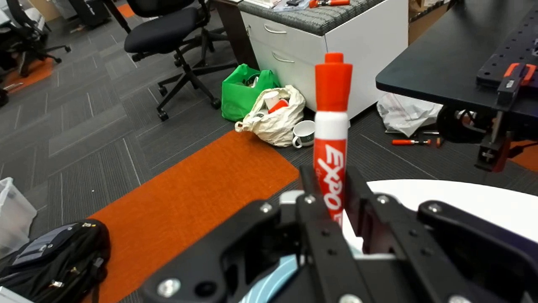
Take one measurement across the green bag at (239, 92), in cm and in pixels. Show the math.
Real size ~ 33.9 cm
Endpoints: (221, 109), (266, 70)
Size in pixels = sqrt((266 - 221)**2 + (109 - 70)**2) = 60 px
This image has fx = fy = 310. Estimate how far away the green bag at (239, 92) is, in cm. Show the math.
Depth = focal length * real size / size in pixels = 310 * 33.9 / 60 = 175.2 cm
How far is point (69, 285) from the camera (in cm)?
106.2
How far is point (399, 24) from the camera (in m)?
1.293
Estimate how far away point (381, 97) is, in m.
1.471
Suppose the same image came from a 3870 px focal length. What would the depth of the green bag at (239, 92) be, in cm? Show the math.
Depth = focal length * real size / size in pixels = 3870 * 33.9 / 60 = 2186.6 cm
